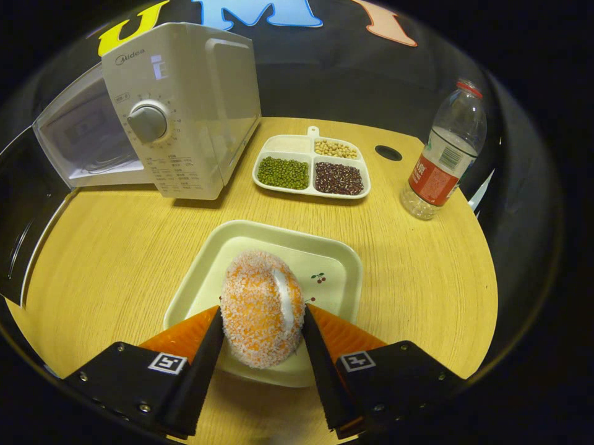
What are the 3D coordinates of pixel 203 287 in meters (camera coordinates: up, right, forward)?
(-0.071, -0.086, 0.162)

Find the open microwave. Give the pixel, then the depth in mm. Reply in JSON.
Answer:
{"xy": [174, 111], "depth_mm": 110}

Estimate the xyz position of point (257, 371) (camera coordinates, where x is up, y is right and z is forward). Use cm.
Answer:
(-13.4, -2.3, 11.2)

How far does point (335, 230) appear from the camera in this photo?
0.216m

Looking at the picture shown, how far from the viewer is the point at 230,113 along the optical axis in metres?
0.201

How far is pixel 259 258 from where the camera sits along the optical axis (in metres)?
0.141

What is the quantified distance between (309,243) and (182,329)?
13.9 centimetres

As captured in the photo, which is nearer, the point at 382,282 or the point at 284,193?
the point at 382,282

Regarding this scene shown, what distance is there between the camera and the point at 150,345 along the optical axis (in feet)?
0.207

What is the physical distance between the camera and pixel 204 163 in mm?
165

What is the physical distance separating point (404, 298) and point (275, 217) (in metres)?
0.175

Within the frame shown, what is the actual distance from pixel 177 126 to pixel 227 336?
0.190m

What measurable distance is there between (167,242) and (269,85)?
459 millimetres

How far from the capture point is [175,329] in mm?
89

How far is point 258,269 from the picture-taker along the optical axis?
0.434 feet

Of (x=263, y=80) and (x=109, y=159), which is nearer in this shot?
(x=109, y=159)

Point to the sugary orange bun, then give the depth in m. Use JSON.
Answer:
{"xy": [260, 306], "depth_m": 0.115}

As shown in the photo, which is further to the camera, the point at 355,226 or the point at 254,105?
the point at 254,105

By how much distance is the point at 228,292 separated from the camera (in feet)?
0.402
